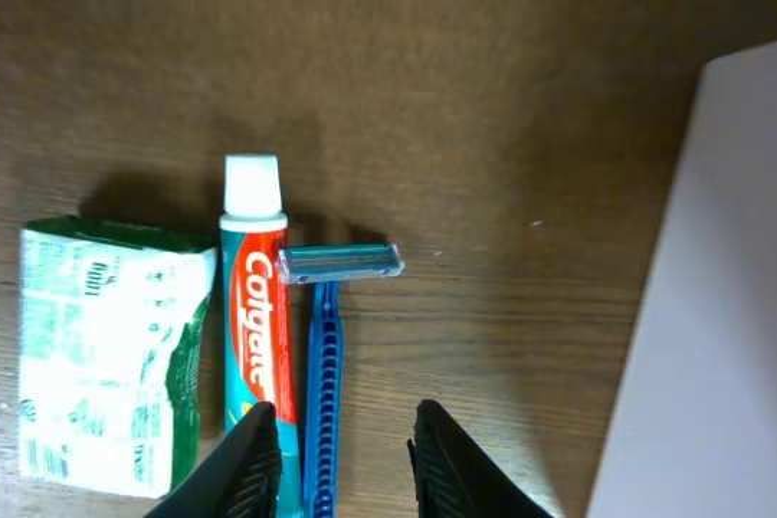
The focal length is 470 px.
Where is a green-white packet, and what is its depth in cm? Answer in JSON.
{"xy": [117, 278], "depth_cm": 14.0}
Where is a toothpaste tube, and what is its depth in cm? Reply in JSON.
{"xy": [258, 354], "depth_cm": 15.4}
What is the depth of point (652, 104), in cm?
15.9
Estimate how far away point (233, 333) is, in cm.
15.2
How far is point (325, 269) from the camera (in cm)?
15.0
